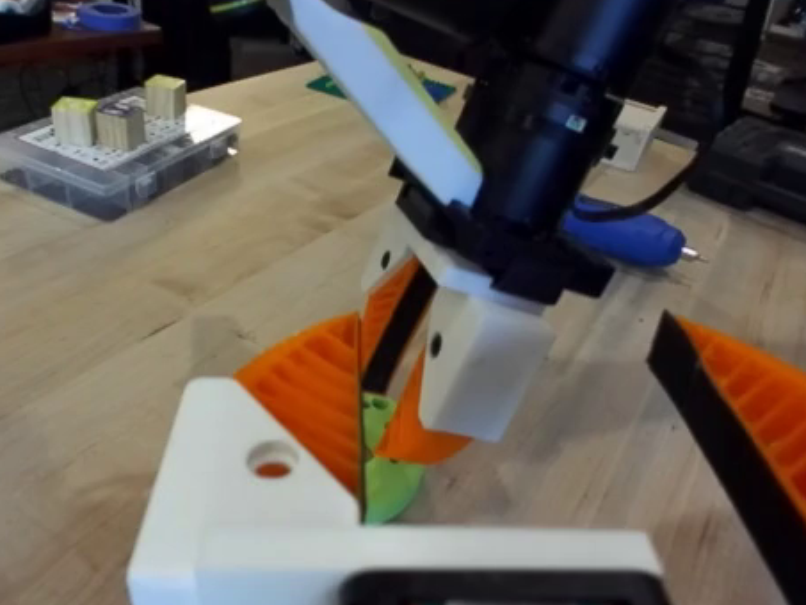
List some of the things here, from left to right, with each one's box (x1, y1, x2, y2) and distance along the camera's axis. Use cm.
- wooden block: [52, 96, 96, 146]; 54.7 cm
- blue tape roll: [77, 2, 141, 32]; 135.3 cm
- wooden block: [96, 103, 146, 151]; 54.5 cm
- wooden block: [146, 75, 187, 119]; 60.2 cm
- white plastic part: [420, 288, 555, 441]; 22.9 cm
- blue screwdriver: [562, 196, 705, 267]; 56.5 cm
- white plastic part: [601, 100, 667, 171]; 77.7 cm

